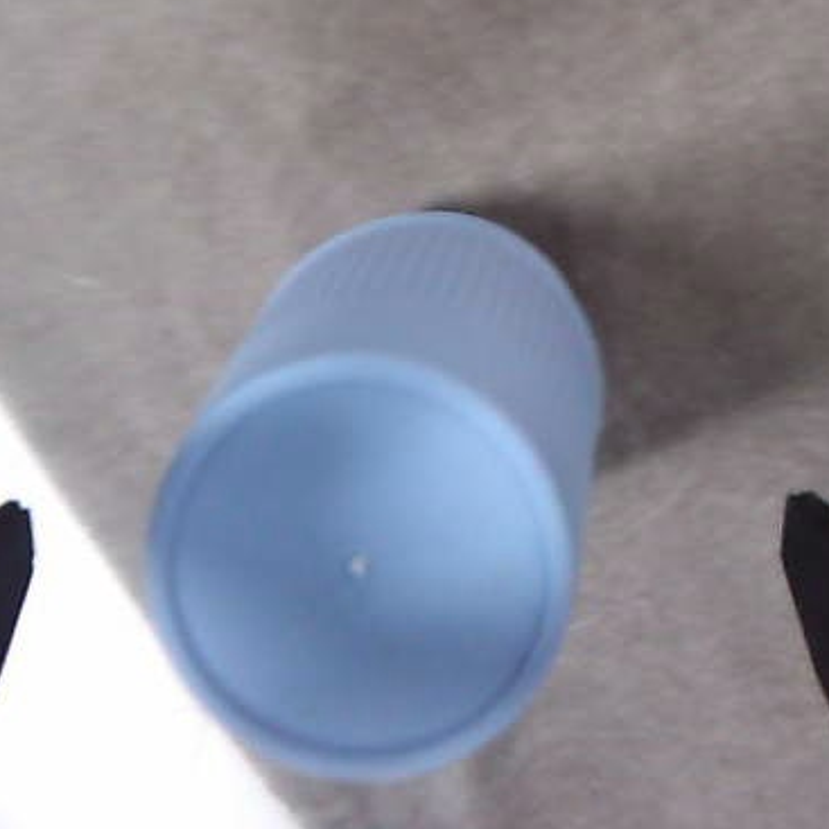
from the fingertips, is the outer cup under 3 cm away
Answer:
Yes
